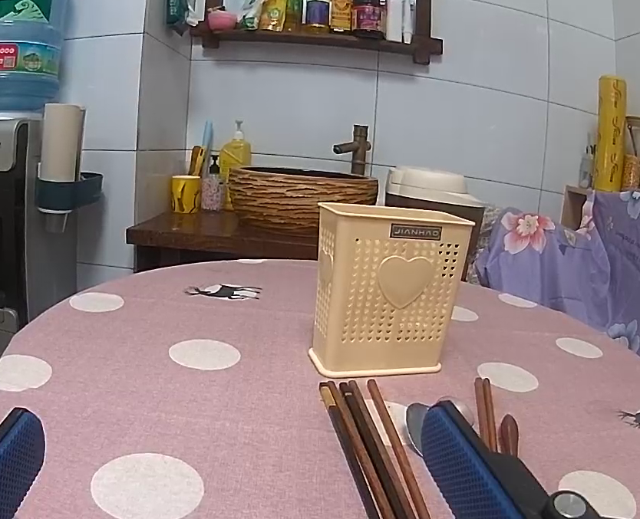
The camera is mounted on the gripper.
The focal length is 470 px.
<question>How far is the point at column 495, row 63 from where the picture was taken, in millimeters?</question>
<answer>1369 millimeters</answer>
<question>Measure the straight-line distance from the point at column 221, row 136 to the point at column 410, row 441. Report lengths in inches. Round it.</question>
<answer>50 inches</answer>
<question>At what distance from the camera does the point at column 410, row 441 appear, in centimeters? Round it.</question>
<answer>34 centimeters</answer>
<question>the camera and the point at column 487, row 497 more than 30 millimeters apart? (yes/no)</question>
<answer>Yes</answer>
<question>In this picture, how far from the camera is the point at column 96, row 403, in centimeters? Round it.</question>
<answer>33 centimeters</answer>
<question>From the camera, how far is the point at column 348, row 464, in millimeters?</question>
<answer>306 millimeters</answer>
